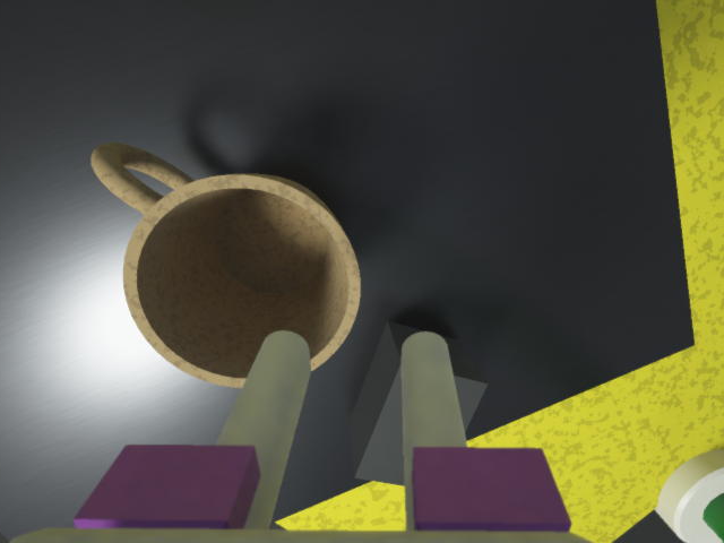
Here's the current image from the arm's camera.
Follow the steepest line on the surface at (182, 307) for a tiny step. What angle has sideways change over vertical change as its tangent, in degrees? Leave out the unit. 5
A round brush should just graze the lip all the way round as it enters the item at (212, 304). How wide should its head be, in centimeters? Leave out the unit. 8.0
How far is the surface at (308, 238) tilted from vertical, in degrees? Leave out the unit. 90
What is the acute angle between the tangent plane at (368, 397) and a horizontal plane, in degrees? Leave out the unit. 90
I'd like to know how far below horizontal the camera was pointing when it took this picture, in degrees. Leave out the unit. 71
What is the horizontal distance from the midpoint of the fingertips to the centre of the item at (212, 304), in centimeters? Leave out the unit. 4.0
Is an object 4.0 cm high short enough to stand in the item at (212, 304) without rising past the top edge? Yes.
